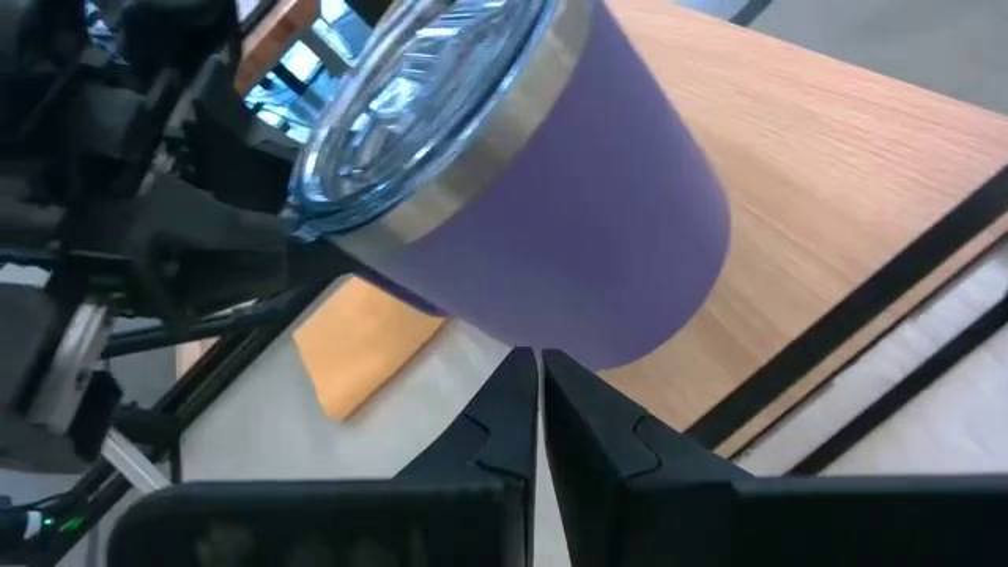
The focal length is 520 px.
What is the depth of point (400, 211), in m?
0.109
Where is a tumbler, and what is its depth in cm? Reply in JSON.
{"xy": [506, 178], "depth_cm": 10.9}
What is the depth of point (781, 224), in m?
0.225
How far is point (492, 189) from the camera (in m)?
0.109
